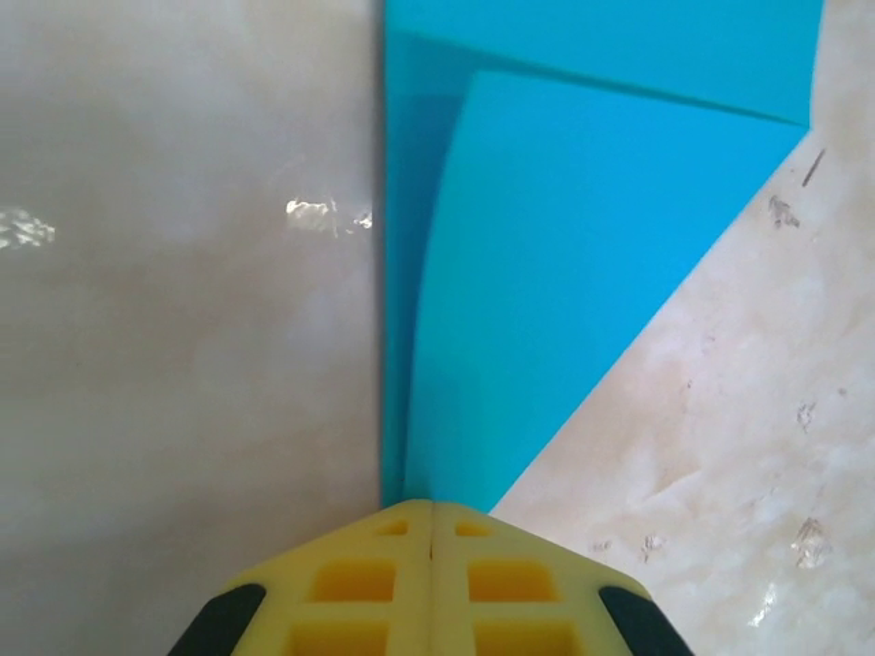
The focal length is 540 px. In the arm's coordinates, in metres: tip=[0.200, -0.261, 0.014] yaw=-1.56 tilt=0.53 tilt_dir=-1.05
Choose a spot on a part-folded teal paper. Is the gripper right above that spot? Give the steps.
Part-folded teal paper: at (579, 144)
Spot straight below the gripper: (422, 516)
Gap right in the picture ≈ 0.032 m
Gap up in the picture ≈ 0.067 m
Picture right, in the arm's axes = (cos(yaw), sin(yaw)) = (cos(-1.56), sin(-1.56)) = (0.011, -1.000)
Picture up, in the arm's axes = (-sin(yaw), cos(yaw)) = (1.000, 0.011)
Move = gap right × picture right + gap up × picture up = 0.032 × (0.011, -1.000) + 0.067 × (1.000, 0.011) = (0.067, -0.031) m
New position = tip + move = (0.200, -0.261) + (0.067, -0.031) = (0.267, -0.292) m
Length of the move = √(0.067² + (-0.031)²) = 0.074 m
Lined up (within 0.02 m)? 0.074 ≥ 0.02, so no
